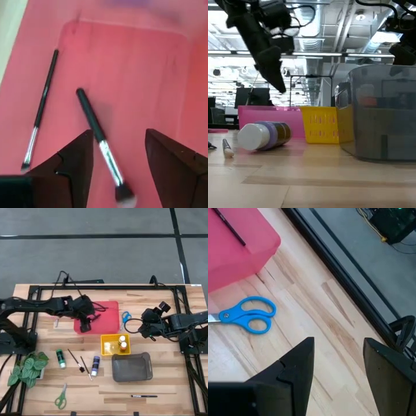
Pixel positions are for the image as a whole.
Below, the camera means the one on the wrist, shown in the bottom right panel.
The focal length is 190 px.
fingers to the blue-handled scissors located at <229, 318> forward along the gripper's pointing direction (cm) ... 13.3
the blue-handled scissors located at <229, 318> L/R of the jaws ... left
